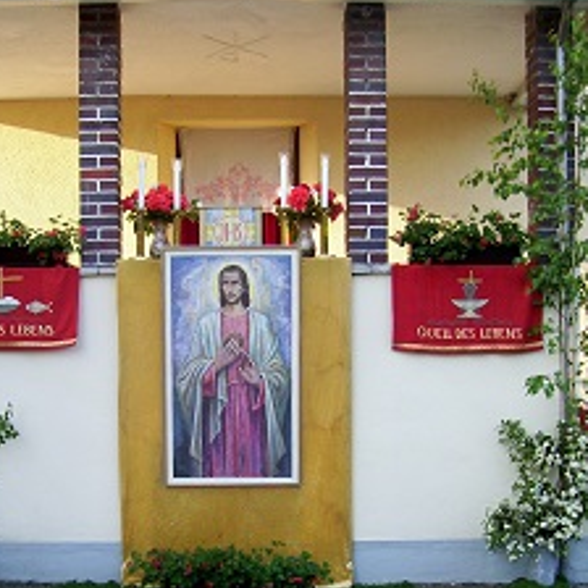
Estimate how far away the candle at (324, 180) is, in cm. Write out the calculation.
Endpoints: (324, 153), (324, 208)
Actual span ≈ 36.3 cm
Apparent span = 208 - 153 = 55 px
Focal length ≈ 950 px
Depth = focal length * actual span / apparent span = 950 * 36.3 / 55 = 627.0 cm
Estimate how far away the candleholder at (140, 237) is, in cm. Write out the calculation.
Endpoints: (138, 216), (140, 258)
Actual span ≈ 27.6 cm
Apparent span = sqrt((140 - 138)^2 + (258 - 216)^2) = 42 px
Depth = focal length * actual span / apparent span = 950 * 27.6 / 42 = 624.3 cm
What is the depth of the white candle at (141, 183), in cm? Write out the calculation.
Endpoints: (142, 156), (141, 210)
Actual span ≈ 35.9 cm
Apparent span = sqrt((142 - 141)^2 + (210 - 156)^2) = 54 px
Depth = focal length * actual span / apparent span = 950 * 35.9 / 54 = 631.6 cm
